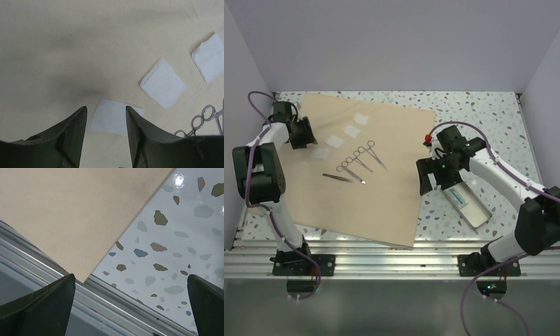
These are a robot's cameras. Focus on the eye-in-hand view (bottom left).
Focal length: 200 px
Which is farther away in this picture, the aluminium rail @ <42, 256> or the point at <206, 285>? the aluminium rail @ <42, 256>
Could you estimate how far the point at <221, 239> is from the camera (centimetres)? 20.4 centimetres
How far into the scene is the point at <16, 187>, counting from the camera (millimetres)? 286 millimetres
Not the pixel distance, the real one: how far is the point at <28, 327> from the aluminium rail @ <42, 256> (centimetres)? 28.3 centimetres
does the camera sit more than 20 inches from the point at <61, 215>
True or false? false
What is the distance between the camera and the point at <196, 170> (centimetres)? 18.1 centimetres
